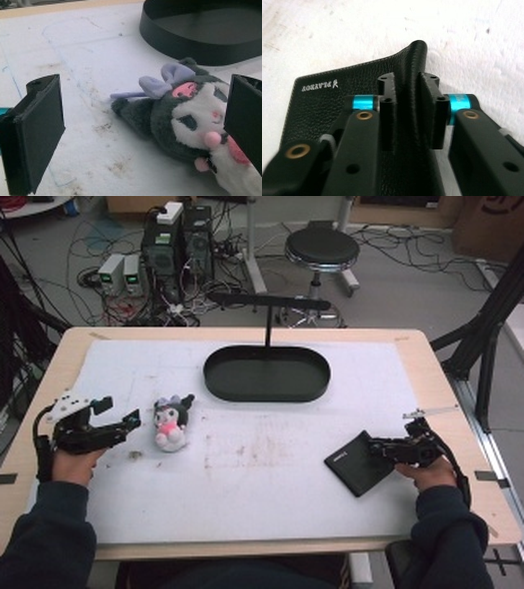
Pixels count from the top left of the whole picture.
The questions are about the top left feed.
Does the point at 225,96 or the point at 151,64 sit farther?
the point at 151,64

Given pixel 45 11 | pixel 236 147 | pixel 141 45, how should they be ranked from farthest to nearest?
pixel 45 11 → pixel 141 45 → pixel 236 147

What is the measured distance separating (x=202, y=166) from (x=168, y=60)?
0.154 m

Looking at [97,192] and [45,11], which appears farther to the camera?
[45,11]

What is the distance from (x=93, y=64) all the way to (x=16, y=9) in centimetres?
17.3

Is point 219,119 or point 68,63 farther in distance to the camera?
point 68,63

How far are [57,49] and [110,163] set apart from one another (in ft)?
0.523

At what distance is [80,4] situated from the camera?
379 millimetres

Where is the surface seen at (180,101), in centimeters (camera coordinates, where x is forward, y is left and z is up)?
(17.3, -3.4, -0.3)

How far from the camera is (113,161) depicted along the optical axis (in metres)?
0.182

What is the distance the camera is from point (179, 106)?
0.172m

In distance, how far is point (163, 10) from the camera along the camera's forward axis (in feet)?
1.244

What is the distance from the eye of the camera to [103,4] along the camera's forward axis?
1.276 feet

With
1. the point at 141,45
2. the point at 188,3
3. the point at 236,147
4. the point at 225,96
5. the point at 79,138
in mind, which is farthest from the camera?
the point at 188,3

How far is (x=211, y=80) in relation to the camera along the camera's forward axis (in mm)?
180

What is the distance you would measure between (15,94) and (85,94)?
6.3 cm

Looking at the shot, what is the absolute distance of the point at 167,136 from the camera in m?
0.173

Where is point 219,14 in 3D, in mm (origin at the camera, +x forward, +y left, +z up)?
(416, -151, 144)

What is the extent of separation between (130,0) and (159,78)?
21.7 centimetres

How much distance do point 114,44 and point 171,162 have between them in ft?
0.560

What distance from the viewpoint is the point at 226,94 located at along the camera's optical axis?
17.1 cm

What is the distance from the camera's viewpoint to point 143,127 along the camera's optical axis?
19.4 cm

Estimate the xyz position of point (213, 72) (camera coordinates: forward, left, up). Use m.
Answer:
(0.283, -0.095, 0.029)
